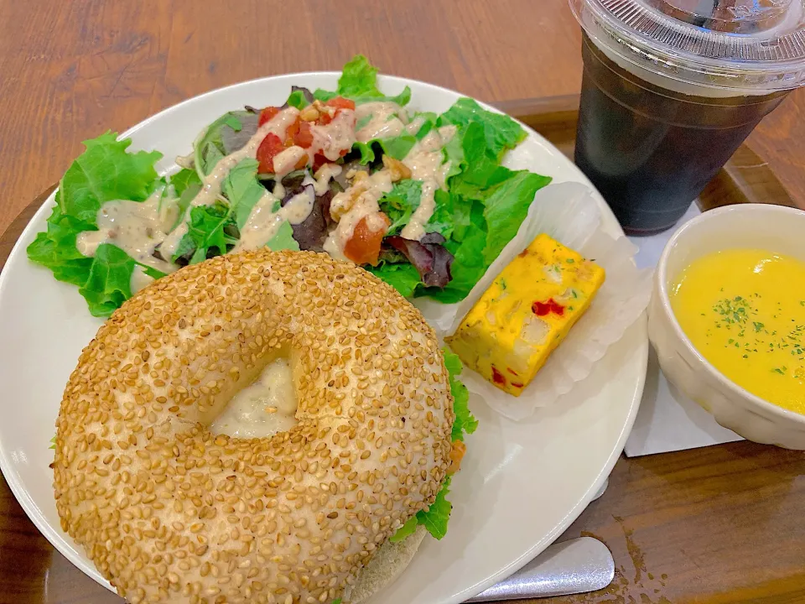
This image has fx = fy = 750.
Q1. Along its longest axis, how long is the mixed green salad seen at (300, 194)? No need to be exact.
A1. 18cm

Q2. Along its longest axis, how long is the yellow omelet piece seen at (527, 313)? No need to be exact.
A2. 5cm

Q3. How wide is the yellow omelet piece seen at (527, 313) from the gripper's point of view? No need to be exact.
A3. 3cm

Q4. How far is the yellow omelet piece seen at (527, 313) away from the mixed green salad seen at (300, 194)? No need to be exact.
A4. 9cm

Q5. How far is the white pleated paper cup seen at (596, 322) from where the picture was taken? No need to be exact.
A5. 25cm

